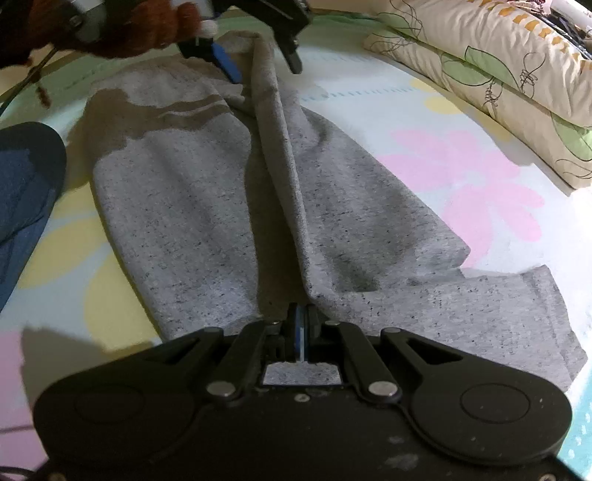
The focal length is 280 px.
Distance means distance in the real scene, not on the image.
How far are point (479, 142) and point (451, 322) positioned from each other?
33.4cm

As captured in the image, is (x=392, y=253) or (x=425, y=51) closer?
(x=392, y=253)

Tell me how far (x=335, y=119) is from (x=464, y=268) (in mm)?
218

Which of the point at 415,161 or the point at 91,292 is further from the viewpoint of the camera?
the point at 415,161

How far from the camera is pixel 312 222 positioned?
0.652 ft

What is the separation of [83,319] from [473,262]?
30.2 centimetres

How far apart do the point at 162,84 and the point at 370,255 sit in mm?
383

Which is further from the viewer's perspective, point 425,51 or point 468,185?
point 425,51

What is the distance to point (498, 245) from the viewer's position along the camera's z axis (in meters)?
0.208

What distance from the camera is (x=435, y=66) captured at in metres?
0.480

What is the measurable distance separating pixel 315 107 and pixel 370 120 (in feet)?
0.232

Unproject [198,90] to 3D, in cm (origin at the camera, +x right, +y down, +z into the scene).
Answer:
(-13.3, -21.8, 30.6)

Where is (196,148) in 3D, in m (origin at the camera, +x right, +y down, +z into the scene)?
(-0.097, -0.101, 0.239)

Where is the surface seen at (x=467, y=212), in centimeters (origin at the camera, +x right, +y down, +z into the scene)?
(16.1, -4.0, 22.8)

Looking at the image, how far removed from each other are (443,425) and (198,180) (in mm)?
230

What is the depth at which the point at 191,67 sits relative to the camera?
360mm

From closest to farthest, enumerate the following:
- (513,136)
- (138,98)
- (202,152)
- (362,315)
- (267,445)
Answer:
(267,445)
(362,315)
(202,152)
(138,98)
(513,136)

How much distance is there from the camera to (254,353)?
2.96 inches

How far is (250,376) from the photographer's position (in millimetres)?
64

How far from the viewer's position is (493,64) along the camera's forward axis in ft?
1.191

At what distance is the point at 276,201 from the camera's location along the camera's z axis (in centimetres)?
21.1

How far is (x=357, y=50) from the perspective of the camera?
1.845ft

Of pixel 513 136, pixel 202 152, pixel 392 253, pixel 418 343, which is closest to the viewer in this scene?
pixel 418 343
